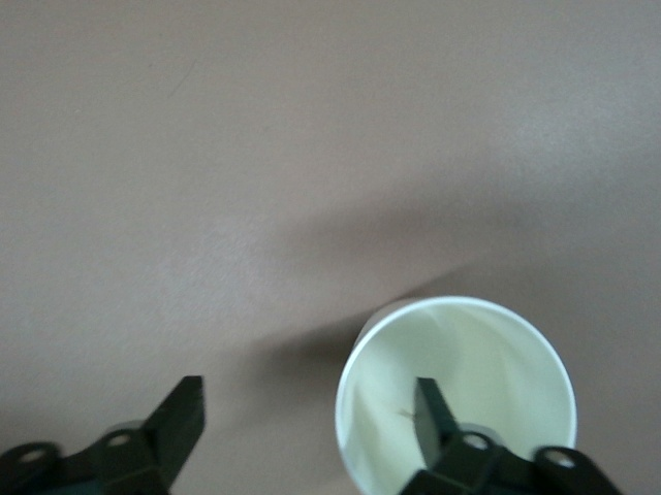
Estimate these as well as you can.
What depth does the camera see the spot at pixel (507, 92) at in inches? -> 8.3 in
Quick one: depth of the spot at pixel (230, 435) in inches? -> 8.4 in
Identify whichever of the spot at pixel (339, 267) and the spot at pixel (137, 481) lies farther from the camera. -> The spot at pixel (339, 267)
